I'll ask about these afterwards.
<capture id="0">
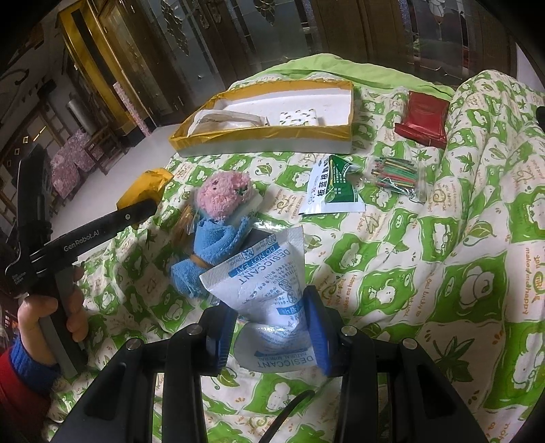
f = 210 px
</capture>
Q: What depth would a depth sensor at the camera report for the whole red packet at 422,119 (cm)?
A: around 20.8 centimetres
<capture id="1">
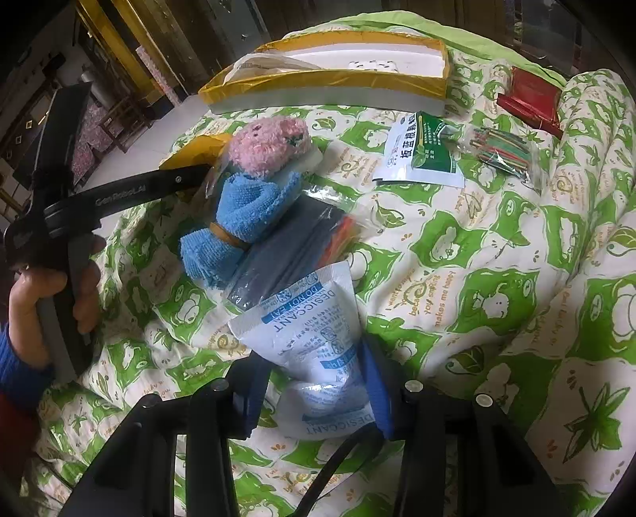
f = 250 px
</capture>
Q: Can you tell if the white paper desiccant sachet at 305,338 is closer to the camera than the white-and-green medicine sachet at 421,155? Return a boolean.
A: true
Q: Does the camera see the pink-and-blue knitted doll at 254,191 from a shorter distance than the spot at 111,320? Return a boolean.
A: true
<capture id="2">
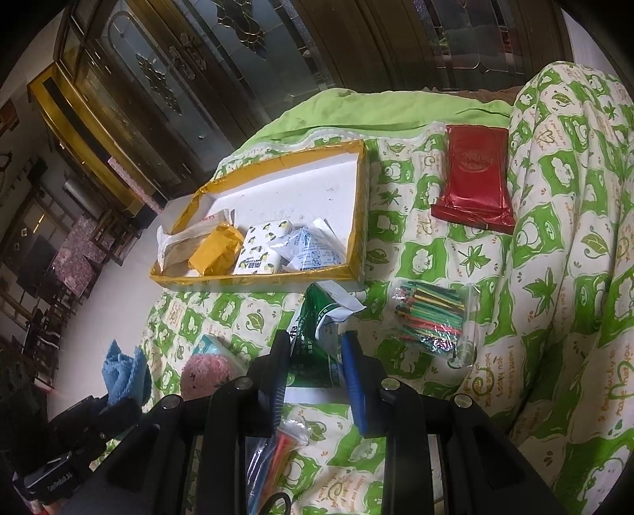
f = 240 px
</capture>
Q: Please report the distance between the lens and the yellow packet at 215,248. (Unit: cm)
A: around 27.7 centimetres
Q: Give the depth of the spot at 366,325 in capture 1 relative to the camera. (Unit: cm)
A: around 12.3 centimetres
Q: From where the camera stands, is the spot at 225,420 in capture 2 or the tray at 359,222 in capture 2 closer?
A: the spot at 225,420 in capture 2
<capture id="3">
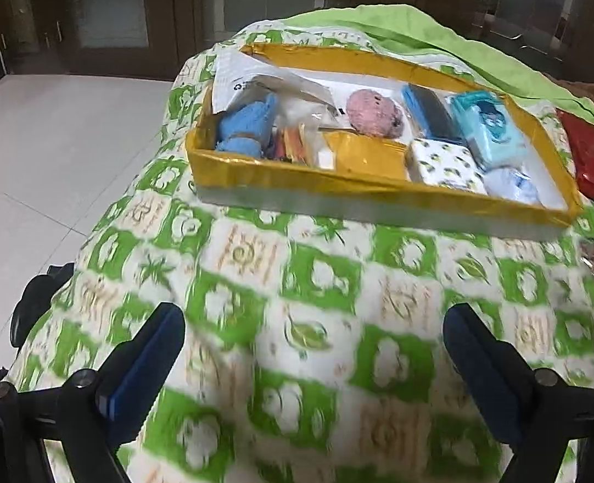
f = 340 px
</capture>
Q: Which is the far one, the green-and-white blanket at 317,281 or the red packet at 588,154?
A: the red packet
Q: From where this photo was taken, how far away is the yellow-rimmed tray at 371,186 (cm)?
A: around 18.8 centimetres
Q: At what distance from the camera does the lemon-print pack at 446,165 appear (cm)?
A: around 23.0 centimetres
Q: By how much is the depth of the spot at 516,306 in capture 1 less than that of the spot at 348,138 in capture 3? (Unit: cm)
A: 14.0 centimetres
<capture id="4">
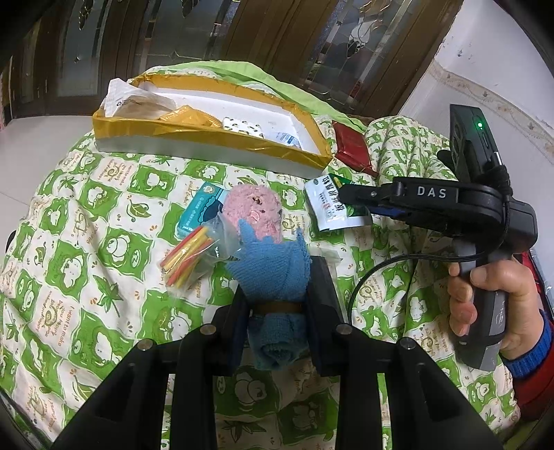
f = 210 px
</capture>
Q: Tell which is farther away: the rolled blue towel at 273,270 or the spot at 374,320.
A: the spot at 374,320
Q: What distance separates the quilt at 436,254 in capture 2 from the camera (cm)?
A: around 18.5 centimetres
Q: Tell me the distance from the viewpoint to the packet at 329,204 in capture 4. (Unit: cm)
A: around 20.6 centimetres
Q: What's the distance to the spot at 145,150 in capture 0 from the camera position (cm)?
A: around 183.5 centimetres
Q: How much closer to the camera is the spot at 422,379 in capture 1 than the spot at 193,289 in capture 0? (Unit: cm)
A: 5.9 centimetres
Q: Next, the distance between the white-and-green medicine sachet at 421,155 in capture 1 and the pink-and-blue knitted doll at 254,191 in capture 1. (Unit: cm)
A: around 11.2 centimetres
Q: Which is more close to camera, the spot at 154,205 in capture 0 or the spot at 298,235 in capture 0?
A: the spot at 298,235 in capture 0
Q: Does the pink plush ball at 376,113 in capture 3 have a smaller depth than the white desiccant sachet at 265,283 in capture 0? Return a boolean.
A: false
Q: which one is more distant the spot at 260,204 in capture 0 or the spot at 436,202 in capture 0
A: the spot at 260,204 in capture 0
